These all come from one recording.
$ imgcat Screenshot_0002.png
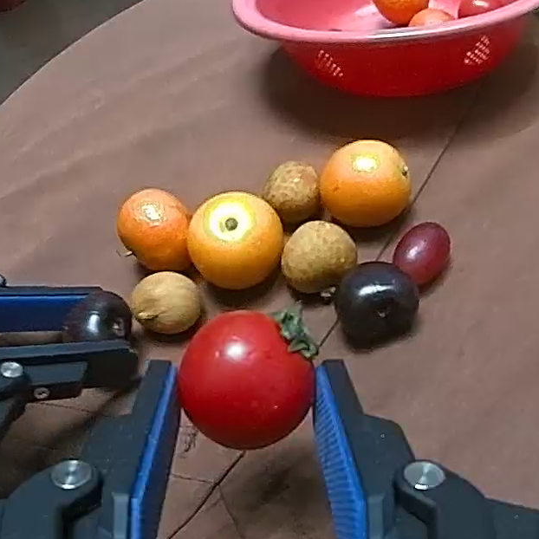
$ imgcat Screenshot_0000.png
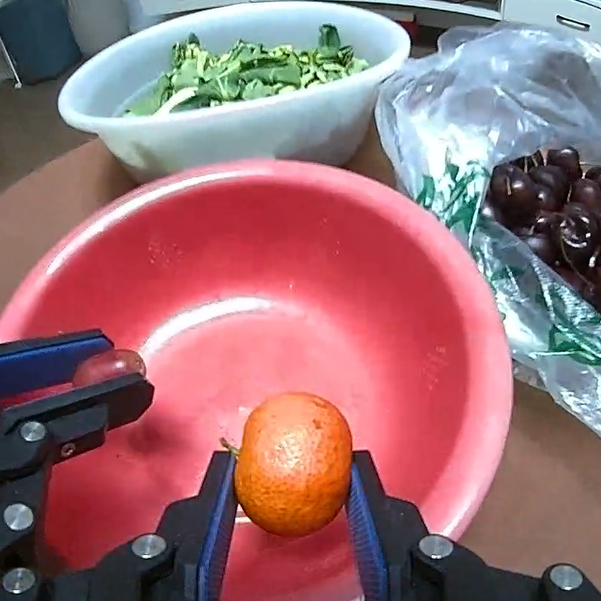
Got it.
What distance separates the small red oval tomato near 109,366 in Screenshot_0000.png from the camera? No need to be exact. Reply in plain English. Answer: 14 centimeters, roughly.
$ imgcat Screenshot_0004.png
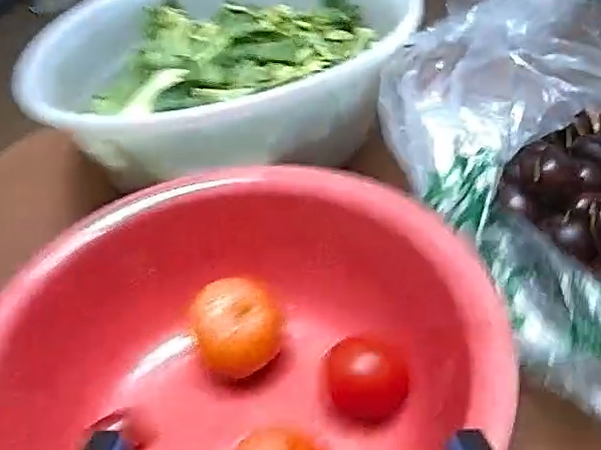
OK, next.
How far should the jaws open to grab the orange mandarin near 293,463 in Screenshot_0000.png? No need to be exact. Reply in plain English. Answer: Just about 3 centimeters.
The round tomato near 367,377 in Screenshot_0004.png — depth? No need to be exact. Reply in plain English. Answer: I'd estimate 22 centimeters.
